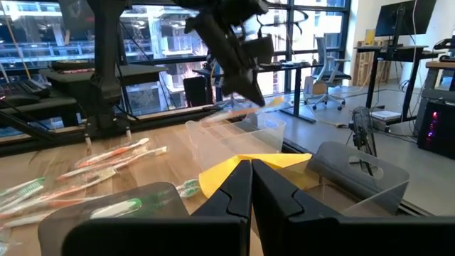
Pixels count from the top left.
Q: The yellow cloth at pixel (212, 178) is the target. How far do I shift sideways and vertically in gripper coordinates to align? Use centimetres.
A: 4.4 to the left, 15.6 down
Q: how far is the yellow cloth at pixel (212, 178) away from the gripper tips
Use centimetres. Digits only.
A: 28.5
